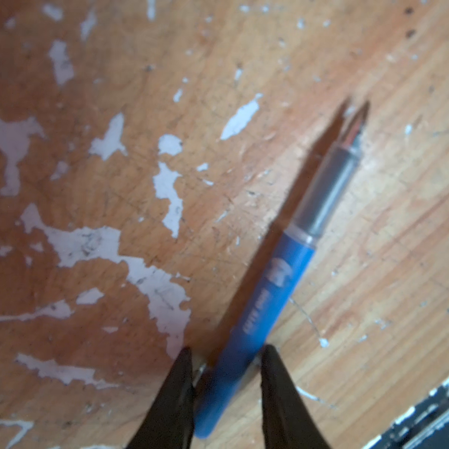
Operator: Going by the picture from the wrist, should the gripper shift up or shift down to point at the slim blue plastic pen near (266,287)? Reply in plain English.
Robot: For the jaws to point directly at the slim blue plastic pen near (266,287), the camera frame direction is up.
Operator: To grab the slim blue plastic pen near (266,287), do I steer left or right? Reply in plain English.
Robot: Relative to the end effector, the slim blue plastic pen near (266,287) falls on the right.
